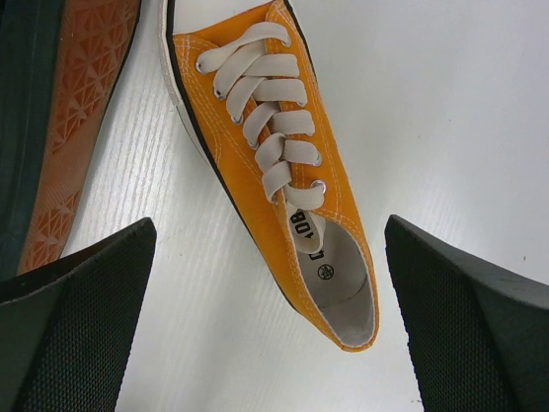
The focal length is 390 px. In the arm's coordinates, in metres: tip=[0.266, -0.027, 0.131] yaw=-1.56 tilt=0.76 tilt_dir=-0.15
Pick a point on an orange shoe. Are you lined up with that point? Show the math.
Orange shoe: pixel (275, 175)
Where the gripper would land if lowered vertically: (248, 191)
Offset right in the image: about 0.012 m
Offset up in the image: about 0.012 m
Image right, in the arm's axes = (cos(yaw), sin(yaw)) = (cos(-1.56), sin(-1.56)) = (0.011, -1.000)
Image up, in the arm's axes = (-sin(yaw), cos(yaw)) = (1.000, 0.011)
Move = offset right * image right + offset up * image up = 0.012 * (0.011, -1.000) + 0.012 * (1.000, 0.011) = (0.012, -0.012) m
Target = tip + move = (0.266, -0.027) + (0.012, -0.012) = (0.278, -0.039) m
Length of the move = sqrt(0.012^2 + (-0.012)^2) = 0.017 m
Lined up (within 0.02 m)? 0.017 < 0.02, so yes
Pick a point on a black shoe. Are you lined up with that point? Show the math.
Black shoe: pixel (19, 106)
Where the gripper would land if lowered vertically: (248, 191)
Offset right in the image: about -0.102 m
Offset up in the image: about 0.047 m
Image right, in the arm's axes = (cos(yaw), sin(yaw)) = (cos(-1.56), sin(-1.56)) = (0.011, -1.000)
Image up, in the arm's axes = (-sin(yaw), cos(yaw)) = (1.000, 0.011)
Move = offset right * image right + offset up * image up = -0.102 * (0.011, -1.000) + 0.047 * (1.000, 0.011) = (0.046, 0.103) m
Target = tip + move = (0.266, -0.027) + (0.046, 0.103) = (0.312, 0.076) m
Length of the move = sqrt(0.046^2 + 0.103^2) = 0.113 m
Lined up (within 0.02 m)? 0.113 >= 0.02, so no
